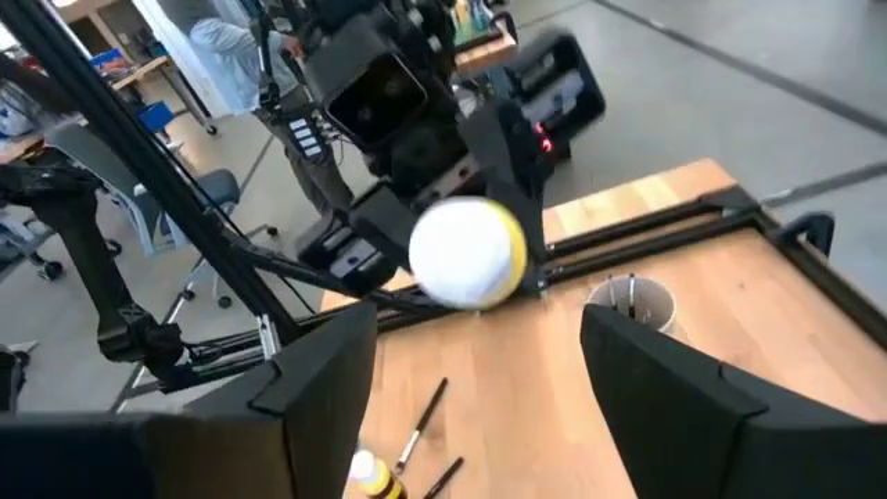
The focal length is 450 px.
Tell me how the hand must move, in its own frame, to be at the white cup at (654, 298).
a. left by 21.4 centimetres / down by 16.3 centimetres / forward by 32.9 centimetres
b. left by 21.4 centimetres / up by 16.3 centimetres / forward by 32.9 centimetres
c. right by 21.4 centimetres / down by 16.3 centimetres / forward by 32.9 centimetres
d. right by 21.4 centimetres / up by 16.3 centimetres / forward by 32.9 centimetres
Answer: c
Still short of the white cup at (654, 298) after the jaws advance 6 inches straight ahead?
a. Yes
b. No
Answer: a
